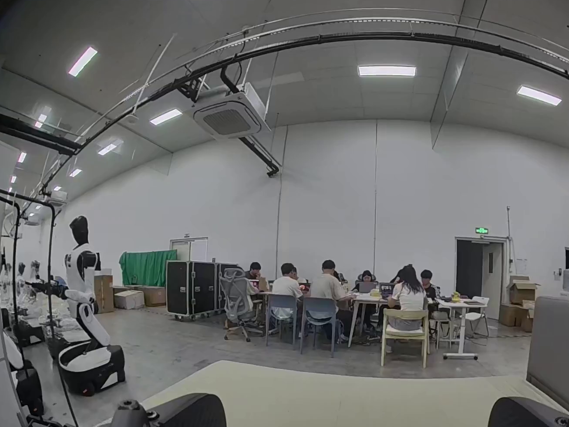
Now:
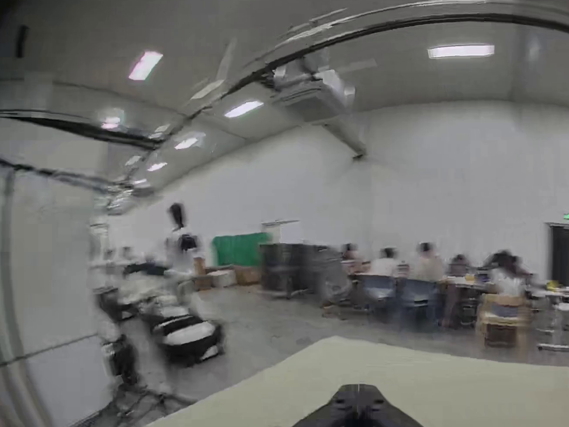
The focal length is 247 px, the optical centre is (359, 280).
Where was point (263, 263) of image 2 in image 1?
[170, 283]
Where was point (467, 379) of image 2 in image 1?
[354, 400]
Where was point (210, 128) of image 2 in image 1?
[130, 135]
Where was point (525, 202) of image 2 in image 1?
[433, 219]
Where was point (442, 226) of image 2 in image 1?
[353, 243]
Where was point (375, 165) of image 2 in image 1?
[288, 181]
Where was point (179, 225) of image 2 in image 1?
[82, 240]
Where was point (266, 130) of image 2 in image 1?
[184, 140]
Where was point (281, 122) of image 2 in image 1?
[198, 133]
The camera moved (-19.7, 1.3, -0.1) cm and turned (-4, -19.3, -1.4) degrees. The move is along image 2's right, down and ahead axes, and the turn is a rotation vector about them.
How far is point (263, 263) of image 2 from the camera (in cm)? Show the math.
In image 1: (170, 283)
Lens distortion: too large to triangulate
Estimated depth ≈ 542.1 cm
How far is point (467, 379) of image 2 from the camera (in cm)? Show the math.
In image 1: (354, 400)
Lens distortion: too large to triangulate
Estimated depth ≈ 108.3 cm
